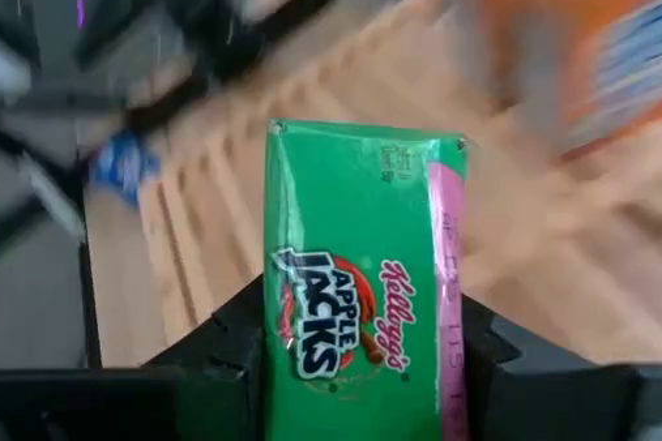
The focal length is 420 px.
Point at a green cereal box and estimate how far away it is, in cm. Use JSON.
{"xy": [364, 182], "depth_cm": 7.1}
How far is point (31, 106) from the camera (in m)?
0.644
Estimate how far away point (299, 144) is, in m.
0.072
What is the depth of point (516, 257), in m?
0.237
